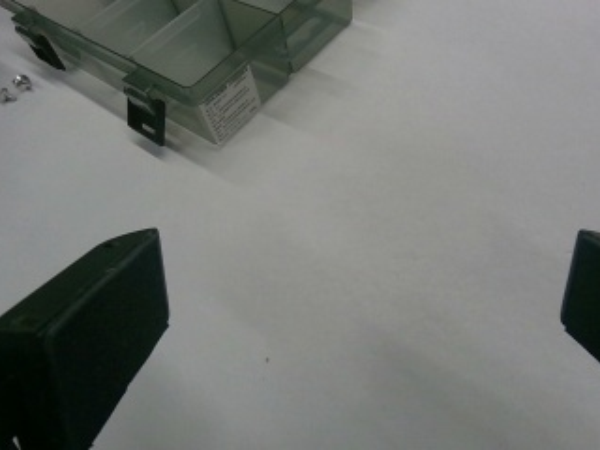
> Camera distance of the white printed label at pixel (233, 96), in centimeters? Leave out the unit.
20.6
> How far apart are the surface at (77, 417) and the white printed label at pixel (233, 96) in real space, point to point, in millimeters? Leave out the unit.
170
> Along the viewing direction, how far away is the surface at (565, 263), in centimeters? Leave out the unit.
15.9
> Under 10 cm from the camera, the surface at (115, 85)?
No.
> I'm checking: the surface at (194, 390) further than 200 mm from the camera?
No.
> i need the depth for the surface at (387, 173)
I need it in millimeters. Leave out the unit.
196
